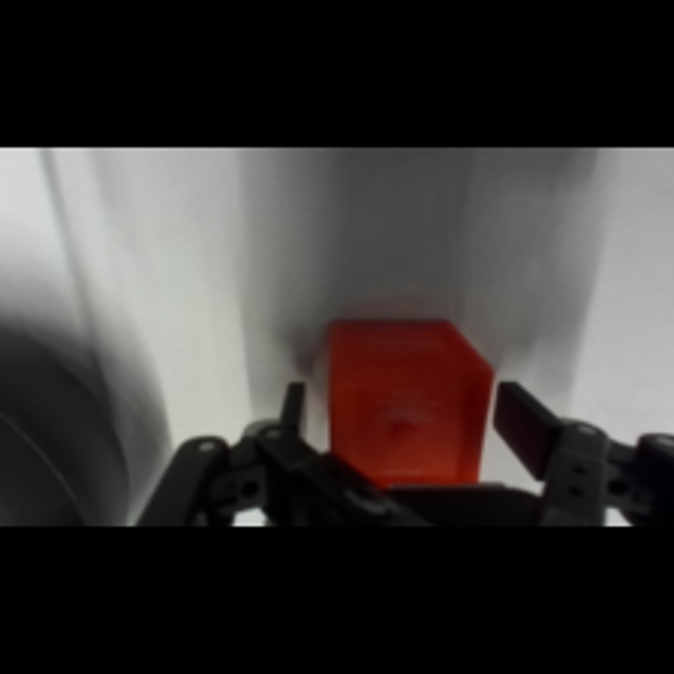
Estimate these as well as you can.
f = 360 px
Going straight from the dark blurred curve at [46, 437] to the spot at [37, 197] covers 10 cm.
In terms of distance to the camera, between the red cube at [407, 401] and the spot at [624, 359] the larger belongs to the spot at [624, 359].
The depth of the spot at [401, 383] is 12 cm.
The distance between the lens and the dark blurred curve at [46, 437] is 13 cm.
